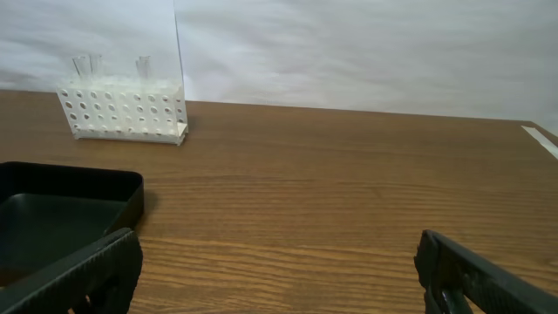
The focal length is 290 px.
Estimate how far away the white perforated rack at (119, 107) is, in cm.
43.2
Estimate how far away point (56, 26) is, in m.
0.55
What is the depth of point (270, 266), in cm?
28.4
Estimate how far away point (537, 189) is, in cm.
41.8
